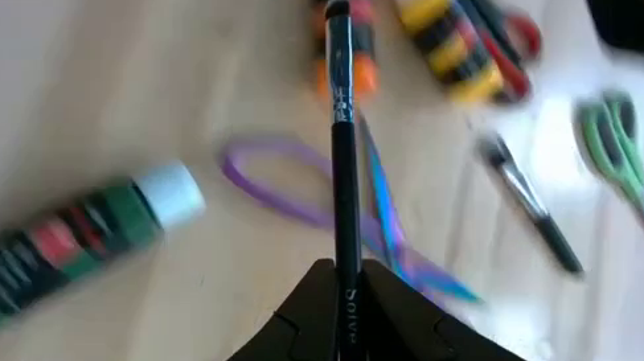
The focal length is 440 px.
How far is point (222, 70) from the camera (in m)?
0.228
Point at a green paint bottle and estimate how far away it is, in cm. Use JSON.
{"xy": [45, 254], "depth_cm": 16.0}
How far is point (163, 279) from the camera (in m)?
0.210
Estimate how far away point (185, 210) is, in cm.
19.5
